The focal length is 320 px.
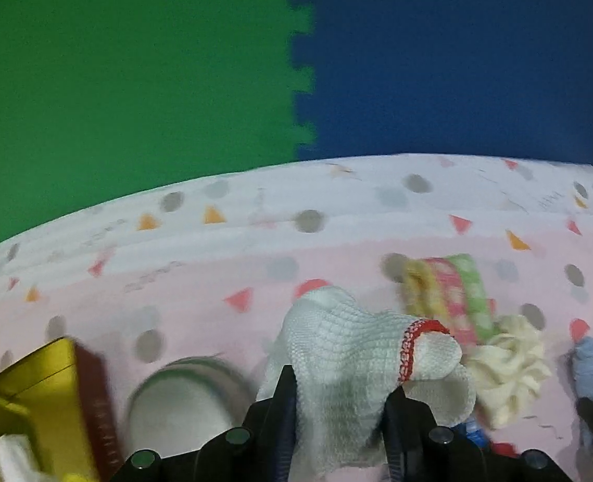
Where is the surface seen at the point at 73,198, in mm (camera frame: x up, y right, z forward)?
(75, -323, 380)

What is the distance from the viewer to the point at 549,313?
244 mm

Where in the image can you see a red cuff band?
(408, 353)

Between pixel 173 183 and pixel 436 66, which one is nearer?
pixel 436 66

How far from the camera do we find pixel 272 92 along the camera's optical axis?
1.108 feet

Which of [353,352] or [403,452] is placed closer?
[403,452]

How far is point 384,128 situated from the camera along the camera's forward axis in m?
0.377

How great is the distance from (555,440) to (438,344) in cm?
21.3

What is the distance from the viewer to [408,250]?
0.993 feet

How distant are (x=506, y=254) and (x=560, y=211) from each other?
15.4 cm

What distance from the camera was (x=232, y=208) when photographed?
353 mm

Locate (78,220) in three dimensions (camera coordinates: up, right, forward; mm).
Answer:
(42, -309, 379)

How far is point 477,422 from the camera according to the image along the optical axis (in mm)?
173

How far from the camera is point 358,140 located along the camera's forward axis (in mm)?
389

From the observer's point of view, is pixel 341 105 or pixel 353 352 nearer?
pixel 353 352

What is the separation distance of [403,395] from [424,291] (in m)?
0.169

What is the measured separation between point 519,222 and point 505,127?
151 millimetres

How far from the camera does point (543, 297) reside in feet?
0.840

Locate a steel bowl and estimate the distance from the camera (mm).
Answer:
(181, 403), 189 mm
